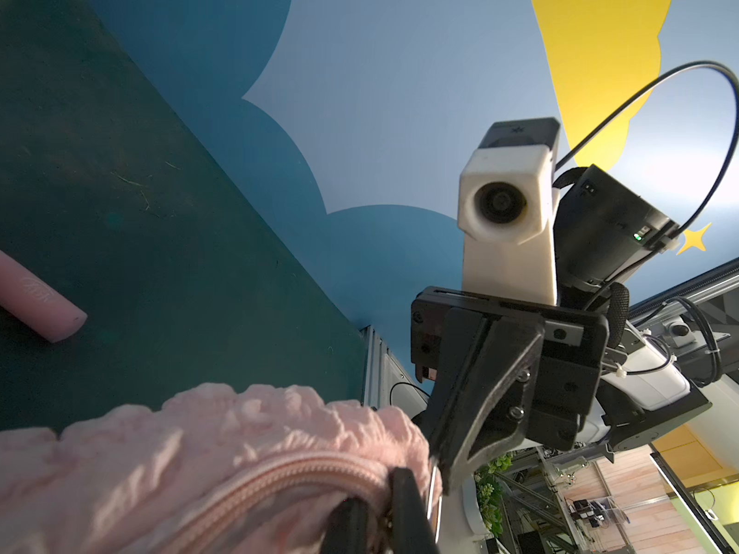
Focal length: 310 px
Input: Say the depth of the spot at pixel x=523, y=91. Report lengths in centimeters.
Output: 48.4 centimeters
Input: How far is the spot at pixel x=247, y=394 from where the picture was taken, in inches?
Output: 3.8 inches
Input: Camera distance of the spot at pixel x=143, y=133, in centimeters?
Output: 38.9 centimeters
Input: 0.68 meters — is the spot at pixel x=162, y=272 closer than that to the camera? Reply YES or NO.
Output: YES
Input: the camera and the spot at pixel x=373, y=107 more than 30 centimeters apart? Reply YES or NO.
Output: YES
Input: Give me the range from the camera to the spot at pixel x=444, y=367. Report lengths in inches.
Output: 5.5 inches
